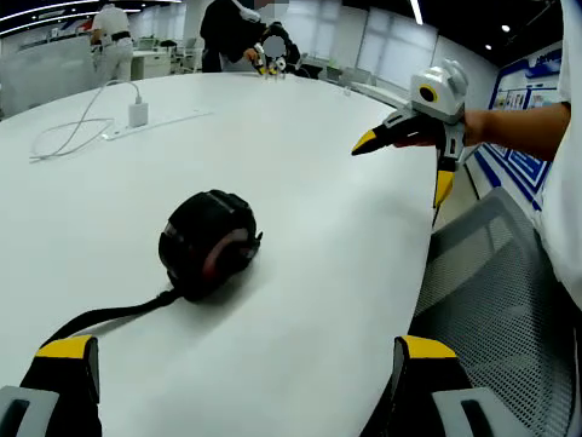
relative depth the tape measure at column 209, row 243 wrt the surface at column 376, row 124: -0.806m
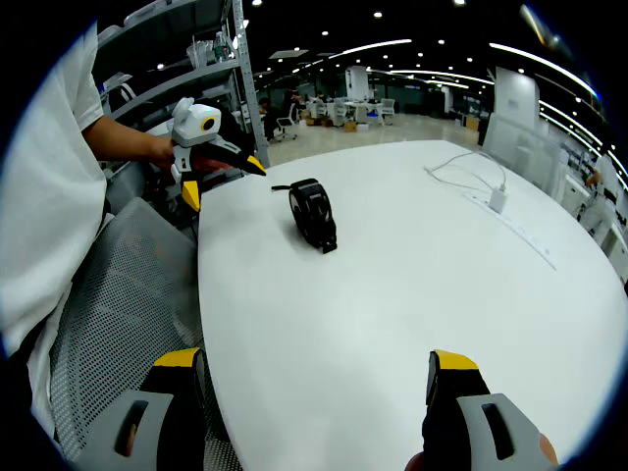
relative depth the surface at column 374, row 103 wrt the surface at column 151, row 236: 3.058m
